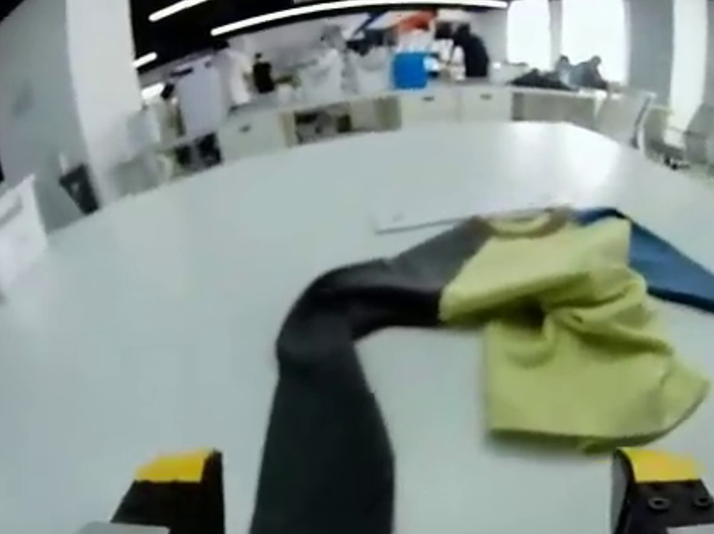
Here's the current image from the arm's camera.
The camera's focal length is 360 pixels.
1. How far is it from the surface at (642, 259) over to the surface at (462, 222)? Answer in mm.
Roughly 234 mm in a straight line.
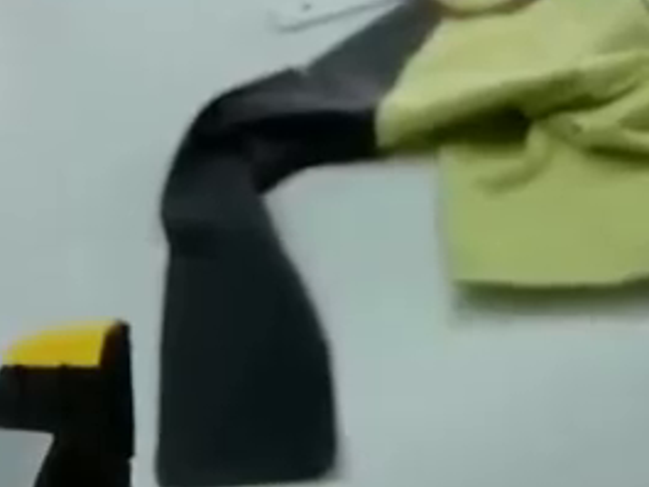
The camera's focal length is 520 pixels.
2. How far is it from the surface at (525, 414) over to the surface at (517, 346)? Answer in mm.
Roughly 34 mm in a straight line.
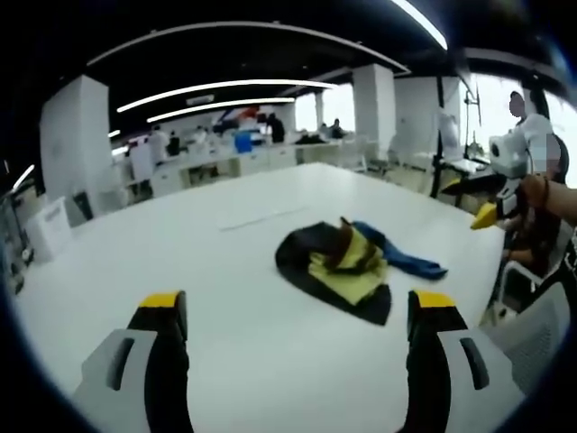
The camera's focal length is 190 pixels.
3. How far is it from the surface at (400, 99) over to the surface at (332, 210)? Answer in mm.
Roughly 5280 mm in a straight line.
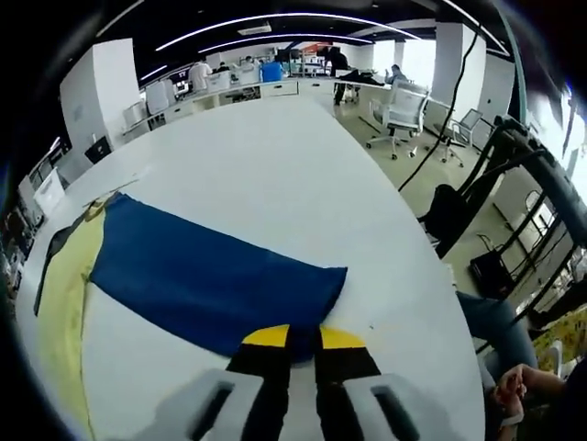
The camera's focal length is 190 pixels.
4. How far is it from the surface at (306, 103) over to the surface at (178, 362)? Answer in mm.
Roughly 721 mm in a straight line.
